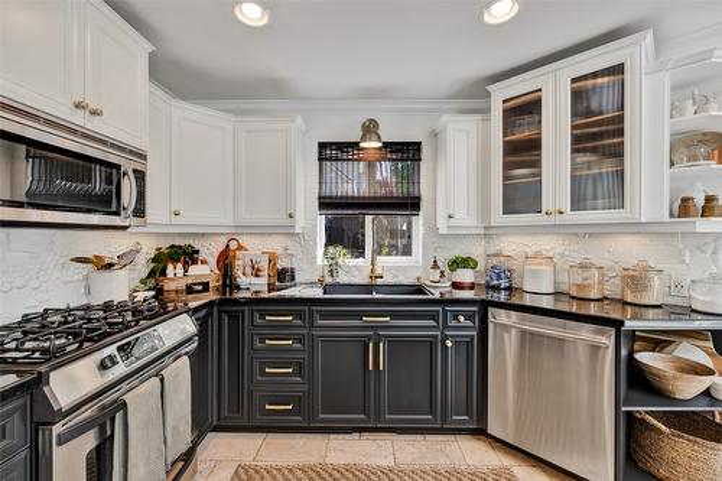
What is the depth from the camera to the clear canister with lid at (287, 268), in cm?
315.6
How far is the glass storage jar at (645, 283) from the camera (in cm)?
217.4
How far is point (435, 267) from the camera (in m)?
3.145
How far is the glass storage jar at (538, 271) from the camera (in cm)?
264.1
